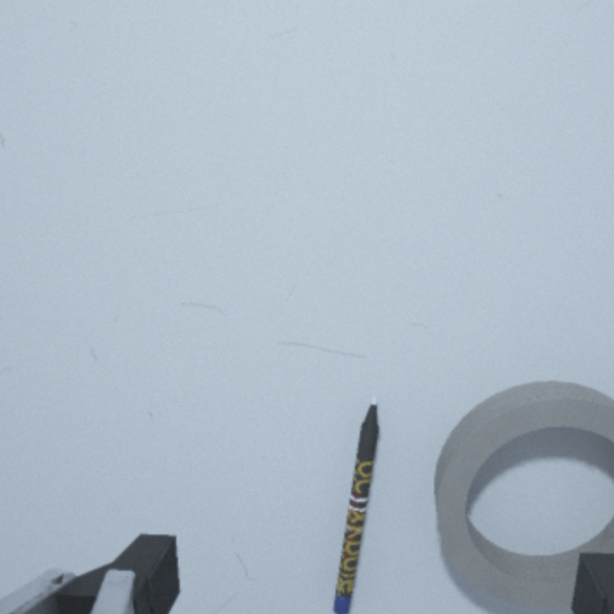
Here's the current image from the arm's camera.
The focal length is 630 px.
Which direction, up or down in its own view, must the hand go to point right at the surface at (293, 597)?
Go down.
Gripper-to-surface at (478, 146) alignment offset, please. (Unit: inches)
I'd say 1.5 inches right and 4.5 inches up.
Could you estimate how far the pen at (357, 511) is from the fingertips of the gripper, in inches?
I'd put it at 4.8 inches.
is the roll of tape at (556, 569) on the gripper's right side
Reply YES or NO.
YES
Would the hand remain short of the roll of tape at (556, 569) following a 6.6 inches forward move along its axis? Reply YES or NO.
NO
If you want to line up with the surface at (293, 597), is it a left or a right move?
From what I can see, left.
